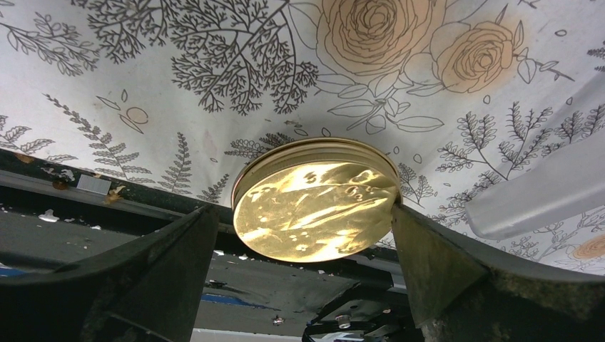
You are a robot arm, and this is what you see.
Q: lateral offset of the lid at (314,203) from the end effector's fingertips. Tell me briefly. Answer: Roughly 5 millimetres to the right for the lid at (314,203).
